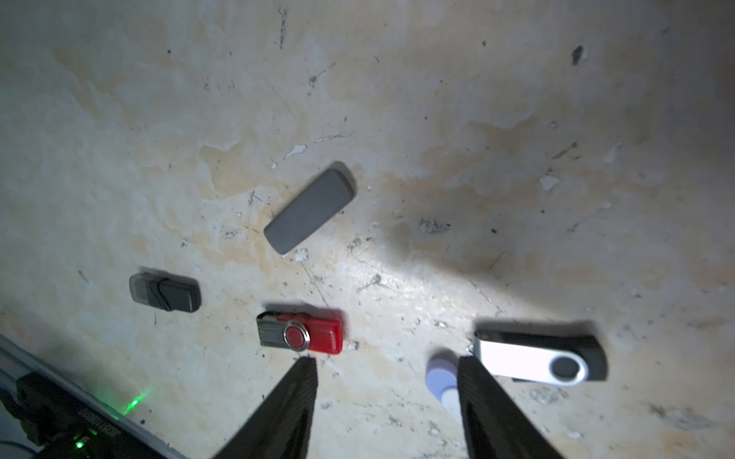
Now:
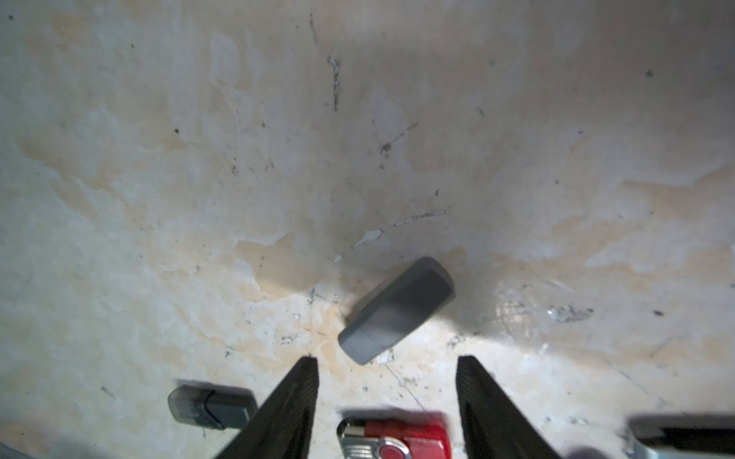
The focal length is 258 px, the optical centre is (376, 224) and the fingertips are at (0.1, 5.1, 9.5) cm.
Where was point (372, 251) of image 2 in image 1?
[298, 162]
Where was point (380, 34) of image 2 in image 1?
out of view
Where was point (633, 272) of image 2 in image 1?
[476, 195]
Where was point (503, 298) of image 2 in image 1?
[388, 210]
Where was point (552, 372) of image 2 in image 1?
[421, 278]
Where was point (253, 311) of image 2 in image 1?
[206, 207]
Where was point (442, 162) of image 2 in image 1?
[350, 95]
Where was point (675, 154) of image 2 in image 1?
[501, 104]
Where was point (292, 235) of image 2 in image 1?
[242, 143]
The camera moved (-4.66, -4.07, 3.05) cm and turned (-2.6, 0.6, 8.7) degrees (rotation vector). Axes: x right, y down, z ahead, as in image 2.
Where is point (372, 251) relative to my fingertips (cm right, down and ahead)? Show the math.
In image 1: (298, 162)
Lens distortion: small, but non-square pixels can throw off triangulation
Depth ≈ 10.6 cm
Right of the camera = (x - centre x) · depth / focal length = (372 - 376) · 10.6 / 258 = -0.2 cm
Down from the camera = (y - centre y) · depth / focal length = (251 - 224) · 10.6 / 258 = 1.1 cm
Offset = (right, down, depth) - fingertips = (-0.2, 1.1, 10.6) - (0.1, 5.1, 9.5) = (-0.3, -4.0, 1.1) cm
Is that point where the fingertips would close? no
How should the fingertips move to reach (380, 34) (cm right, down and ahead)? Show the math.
In image 1: out of view, so can't triangulate
Depth ≈ 8.4 cm
Right of the camera ≈ 0.1 cm
Down from the camera ≈ -5.8 cm
Offset = (right, down, depth) - fingertips = (0.1, -5.8, 8.4) - (0.1, 5.1, 9.5) = (0.0, -10.9, -1.1) cm
Is that point where the fingertips would close? no
